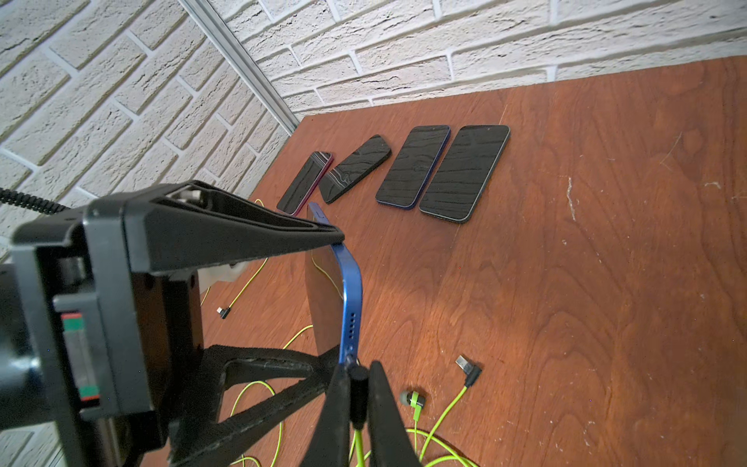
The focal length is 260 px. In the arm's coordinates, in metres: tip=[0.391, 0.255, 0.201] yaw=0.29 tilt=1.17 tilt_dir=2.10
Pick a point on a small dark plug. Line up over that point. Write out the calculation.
Small dark plug: pixel (358, 384)
Going straight down, the gripper lands at: (362, 379)
Offset right in the image ≈ 0.007 m
Offset up in the image ≈ -0.004 m
Image right, in the arm's axes = (cos(yaw), sin(yaw)) = (cos(0.29), sin(0.29)) = (0.958, 0.286)
Image up, in the arm's axes = (-sin(yaw), cos(yaw)) = (-0.286, 0.958)
Move = offset right * image right + offset up * image up = 0.007 * (0.958, 0.286) + (-0.004) * (-0.286, 0.958) = (0.008, -0.002) m
Goal = tip + move = (0.391, 0.255) + (0.008, -0.002) = (0.399, 0.253) m
Length of the move = sqrt(0.008^2 + (-0.002)^2) = 0.008 m
Lined up before the move (within 0.02 m)? 0.008 < 0.02, so yes
